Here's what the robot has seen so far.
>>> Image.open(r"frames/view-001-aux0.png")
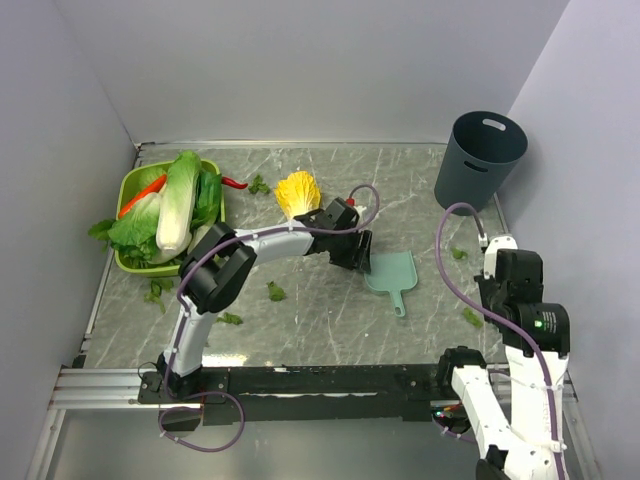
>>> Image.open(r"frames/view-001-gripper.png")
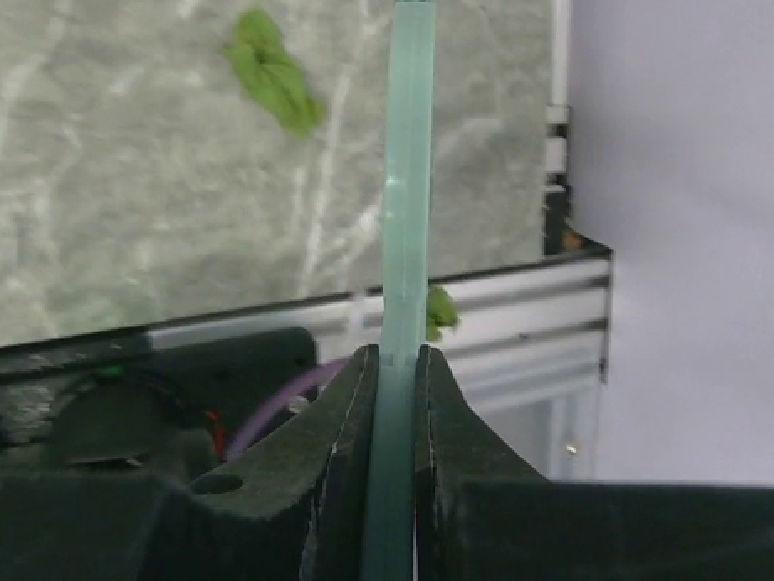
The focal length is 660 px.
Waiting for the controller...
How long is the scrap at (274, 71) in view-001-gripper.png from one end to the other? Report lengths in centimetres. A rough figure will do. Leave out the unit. 6
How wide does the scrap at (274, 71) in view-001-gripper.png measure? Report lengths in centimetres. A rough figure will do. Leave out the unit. 3
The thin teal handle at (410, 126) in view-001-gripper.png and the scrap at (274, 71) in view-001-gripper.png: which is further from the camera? scrap
